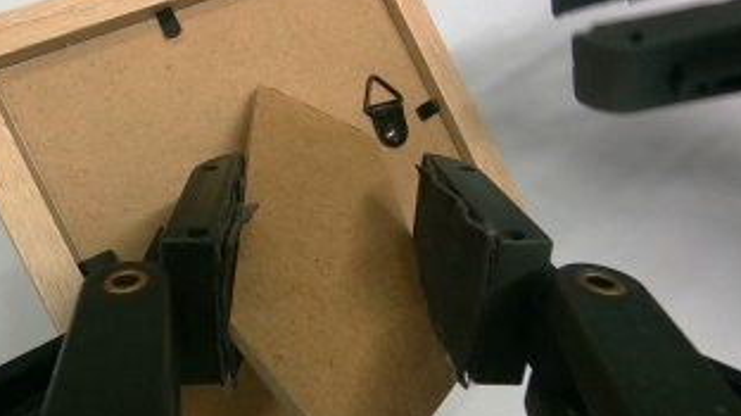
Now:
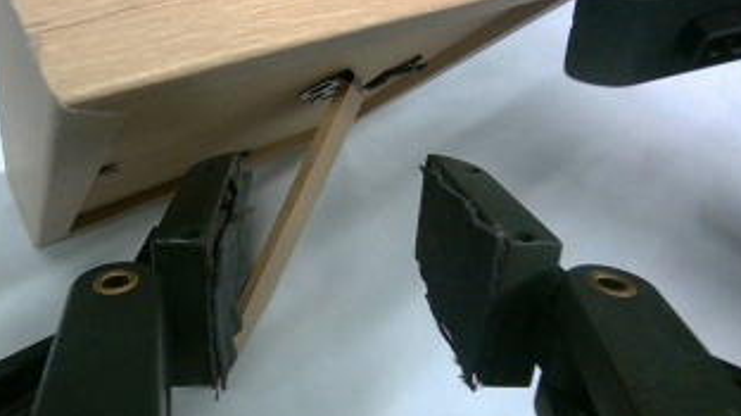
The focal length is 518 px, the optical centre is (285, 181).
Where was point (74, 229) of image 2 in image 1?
hidden
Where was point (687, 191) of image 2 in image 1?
out of view
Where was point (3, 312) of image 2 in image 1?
hidden
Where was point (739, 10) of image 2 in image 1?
moved
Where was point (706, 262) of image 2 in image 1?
out of view
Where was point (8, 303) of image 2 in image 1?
hidden
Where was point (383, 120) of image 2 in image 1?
hidden
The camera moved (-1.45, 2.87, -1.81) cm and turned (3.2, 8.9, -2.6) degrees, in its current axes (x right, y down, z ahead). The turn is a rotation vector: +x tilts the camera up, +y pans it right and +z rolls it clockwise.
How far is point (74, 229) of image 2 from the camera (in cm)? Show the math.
In image 1: hidden, so can't triangulate
Estimated depth ≈ 15.6 cm
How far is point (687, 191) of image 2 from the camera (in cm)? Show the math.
In image 1: out of view, so can't triangulate
Estimated depth ≈ 24.8 cm
